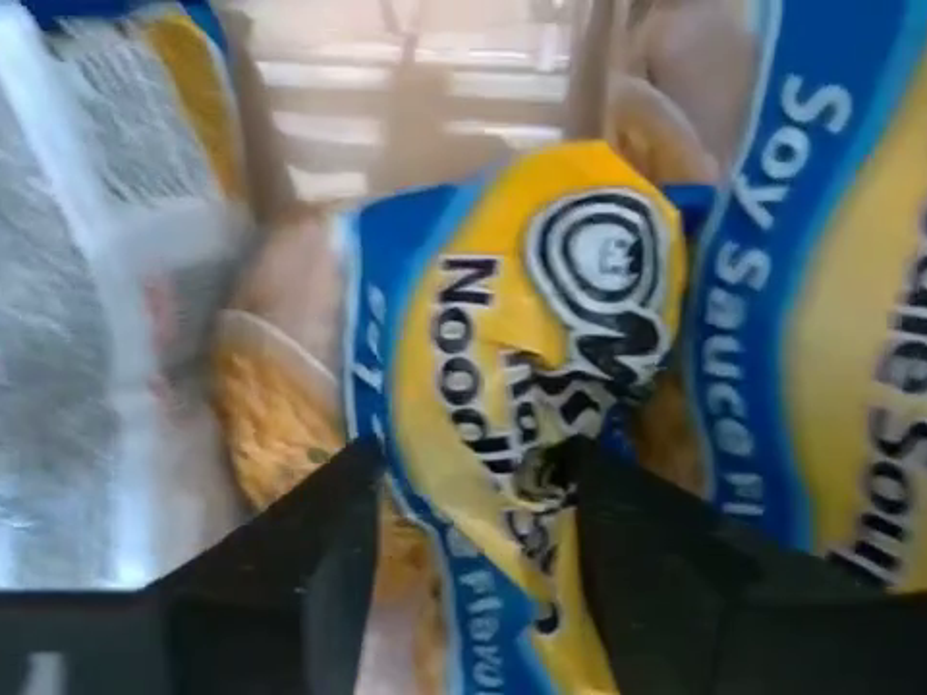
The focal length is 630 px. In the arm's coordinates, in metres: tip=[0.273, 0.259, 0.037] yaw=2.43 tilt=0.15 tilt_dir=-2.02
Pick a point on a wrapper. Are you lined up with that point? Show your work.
Wrapper: at (549, 435)
Where the gripper would land: (477, 458)
Gap right in the image ≈ 0.010 m
Gap up in the image ≈ 0.010 m
Image right, in the arm's axes = (cos(yaw), sin(yaw)) = (cos(2.43), sin(2.43)) = (-0.757, 0.653)
Image up, in the arm's axes = (-sin(yaw), cos(yaw)) = (-0.653, -0.757)
Move = gap right × image right + gap up × image up = 0.010 × (-0.757, 0.653) + 0.010 × (-0.653, -0.757) = (-0.014, -0.001) m
Target = tip + move = (0.273, 0.259) + (-0.014, -0.001) = (0.259, 0.258) m
Distance to move = √((-0.014)² + (-0.001)²) = 0.014 m
Lined up (within 0.02 m)? 0.014 < 0.02, so yes
